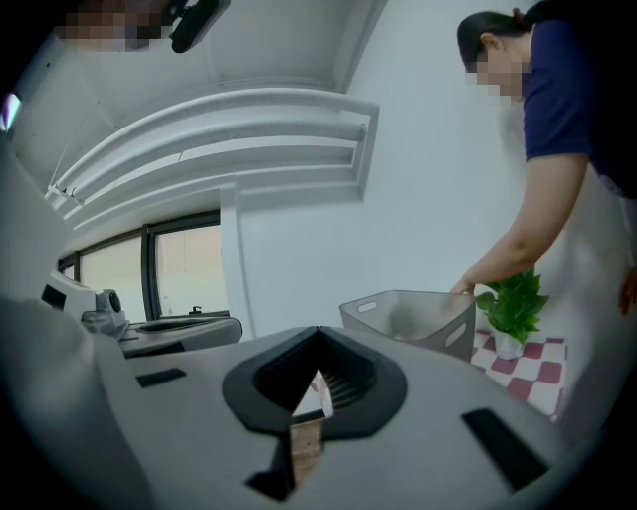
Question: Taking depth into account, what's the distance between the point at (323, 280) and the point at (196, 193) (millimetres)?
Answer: About 959mm, straight-line.

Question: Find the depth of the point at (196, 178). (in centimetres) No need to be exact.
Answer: Approximately 76cm.

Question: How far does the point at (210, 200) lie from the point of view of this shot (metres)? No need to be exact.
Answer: 0.82m or so.

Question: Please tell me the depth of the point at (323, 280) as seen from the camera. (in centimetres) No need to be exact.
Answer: Roughly 91cm from the viewpoint.

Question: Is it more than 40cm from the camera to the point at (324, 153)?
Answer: Yes

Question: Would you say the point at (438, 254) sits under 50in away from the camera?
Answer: Yes

